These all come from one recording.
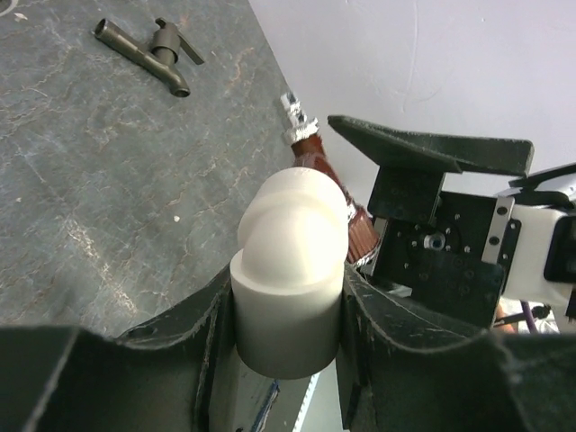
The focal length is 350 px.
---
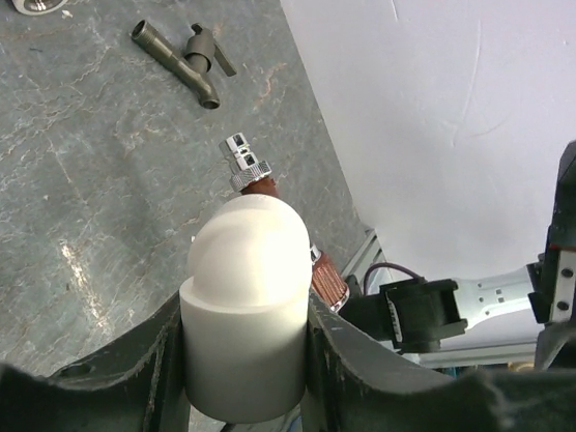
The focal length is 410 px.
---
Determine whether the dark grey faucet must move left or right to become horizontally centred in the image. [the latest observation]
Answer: right
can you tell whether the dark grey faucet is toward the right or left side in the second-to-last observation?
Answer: left
